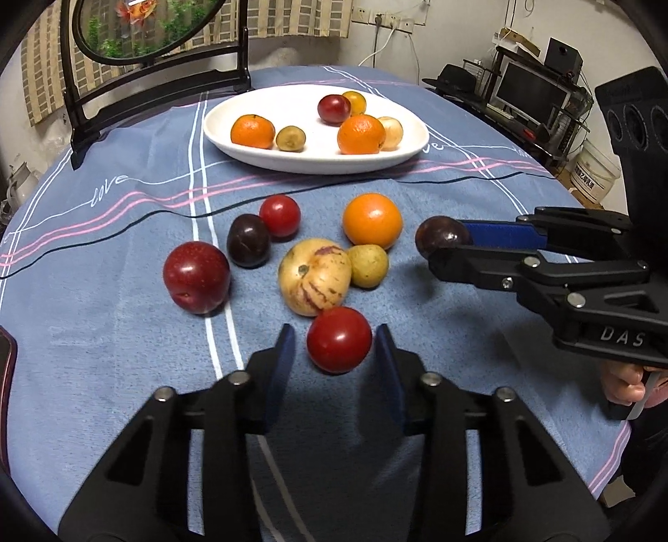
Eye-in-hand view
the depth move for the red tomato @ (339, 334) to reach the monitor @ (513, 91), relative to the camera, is farther
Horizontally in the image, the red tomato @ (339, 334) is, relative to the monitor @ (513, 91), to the left.
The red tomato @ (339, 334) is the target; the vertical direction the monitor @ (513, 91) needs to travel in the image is down.
